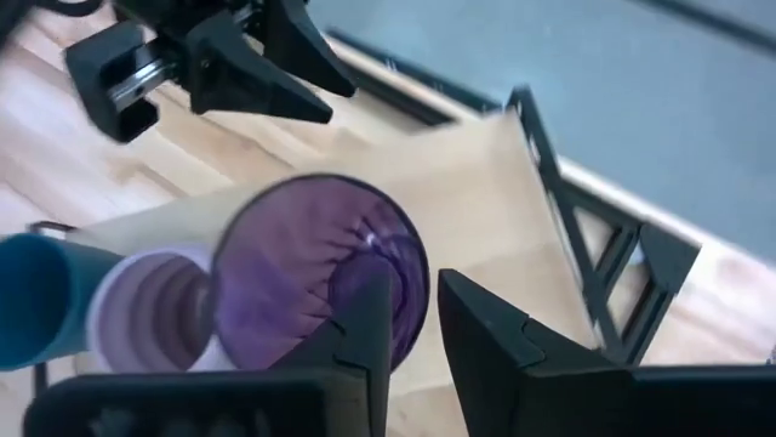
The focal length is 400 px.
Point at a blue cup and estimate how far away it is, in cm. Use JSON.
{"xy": [52, 268], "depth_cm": 26.9}
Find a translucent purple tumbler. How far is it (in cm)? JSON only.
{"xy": [321, 234], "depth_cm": 15.9}
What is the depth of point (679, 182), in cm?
125.6
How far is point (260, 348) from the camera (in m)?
0.148
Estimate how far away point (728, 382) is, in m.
0.036
